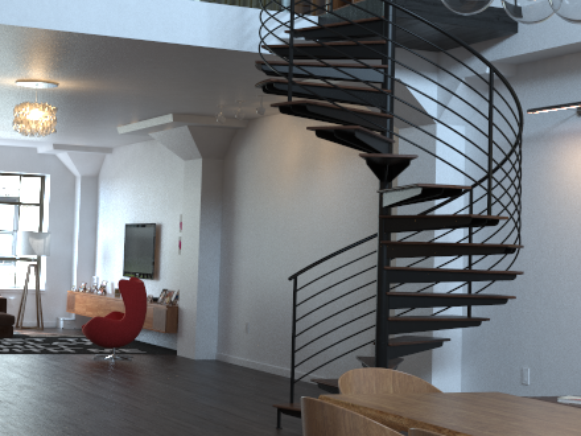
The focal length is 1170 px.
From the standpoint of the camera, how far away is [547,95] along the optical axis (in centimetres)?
946

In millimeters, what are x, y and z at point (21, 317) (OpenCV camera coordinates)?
(-4342, 1611, 18797)

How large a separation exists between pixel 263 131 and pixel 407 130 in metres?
3.62

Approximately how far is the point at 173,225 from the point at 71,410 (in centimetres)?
685

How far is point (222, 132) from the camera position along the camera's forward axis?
48.1 ft

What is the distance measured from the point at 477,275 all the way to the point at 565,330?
1.06 m

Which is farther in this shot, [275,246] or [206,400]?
[275,246]

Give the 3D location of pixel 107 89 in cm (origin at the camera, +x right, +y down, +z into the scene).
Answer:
(-189, -133, 1194)

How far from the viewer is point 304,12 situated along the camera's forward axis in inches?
384

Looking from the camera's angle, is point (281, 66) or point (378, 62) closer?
point (281, 66)

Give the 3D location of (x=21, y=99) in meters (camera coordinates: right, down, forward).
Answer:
(-3.03, -1.33, 13.01)

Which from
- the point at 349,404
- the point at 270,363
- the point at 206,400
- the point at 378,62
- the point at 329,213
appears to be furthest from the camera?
the point at 270,363

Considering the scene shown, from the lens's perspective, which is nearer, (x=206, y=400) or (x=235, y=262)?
(x=206, y=400)

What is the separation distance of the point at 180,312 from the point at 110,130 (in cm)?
279

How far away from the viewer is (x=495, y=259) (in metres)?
9.98

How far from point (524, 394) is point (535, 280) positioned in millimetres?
912

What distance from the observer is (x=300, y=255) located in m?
13.1

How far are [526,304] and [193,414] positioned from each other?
288 cm

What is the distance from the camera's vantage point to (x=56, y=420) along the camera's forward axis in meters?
9.17

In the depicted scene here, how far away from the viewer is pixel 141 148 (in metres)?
17.8

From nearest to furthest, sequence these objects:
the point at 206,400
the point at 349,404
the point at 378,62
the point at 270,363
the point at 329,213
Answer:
the point at 349,404 < the point at 378,62 < the point at 206,400 < the point at 329,213 < the point at 270,363

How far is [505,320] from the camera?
9850mm

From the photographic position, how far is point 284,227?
13.4m
